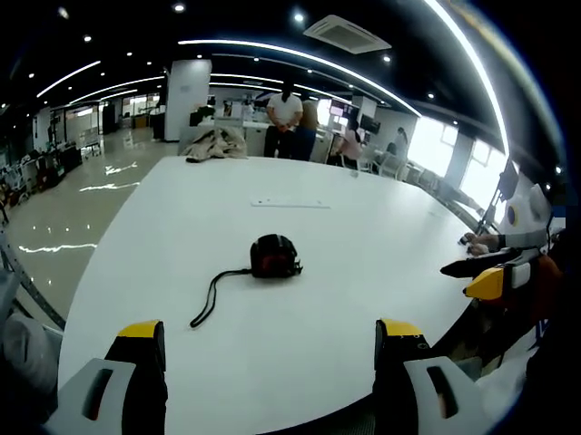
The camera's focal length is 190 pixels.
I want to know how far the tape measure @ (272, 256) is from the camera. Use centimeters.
Close to 34.4 cm.
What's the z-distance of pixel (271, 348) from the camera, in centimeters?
It's about 26.0 cm away.
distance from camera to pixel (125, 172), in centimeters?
About 249.6 cm.
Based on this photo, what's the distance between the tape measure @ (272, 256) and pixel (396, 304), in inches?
approx 12.3 in
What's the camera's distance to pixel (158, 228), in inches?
About 17.1 in.
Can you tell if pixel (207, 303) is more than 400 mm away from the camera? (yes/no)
No.
